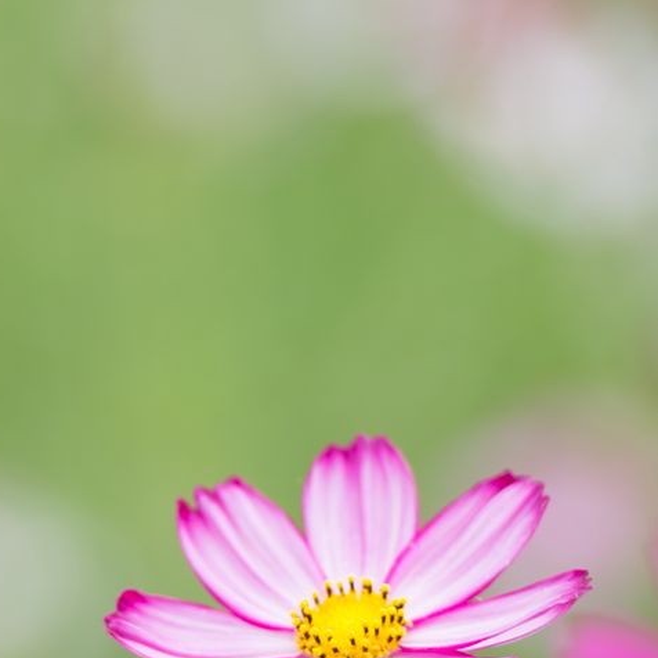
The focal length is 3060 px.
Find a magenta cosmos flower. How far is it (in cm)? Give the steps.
Position in the image: (347, 600)
Edges: (116, 635), (584, 571)
Apparent size = √((584 − 116)² + (635 − 571)²) = 472 px
True size ≈ 6.9 cm
Depth = focal length × true size / apparent size = 3060 × 6.9 / 472 = 44.7 cm
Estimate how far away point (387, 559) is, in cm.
46.2
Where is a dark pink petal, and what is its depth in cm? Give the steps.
Position in the image: (192, 635)
Edges: (107, 619), (297, 653)
Apparent size = √((297 − 107)² + (653 − 619)²) = 193 px
True size ≈ 2.8 cm
Depth = focal length × true size / apparent size = 3060 × 2.8 / 193 = 44.4 cm
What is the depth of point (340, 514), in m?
0.470
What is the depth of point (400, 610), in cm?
45.3
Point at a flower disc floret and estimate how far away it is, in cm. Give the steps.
Position in the image: (351, 625)
Edges: (295, 631), (404, 618)
Apparent size = √((404 − 295)² + (631 − 618)²) = 110 px
True size ≈ 1.6 cm
Depth = focal length × true size / apparent size = 3060 × 1.6 / 110 = 44.5 cm
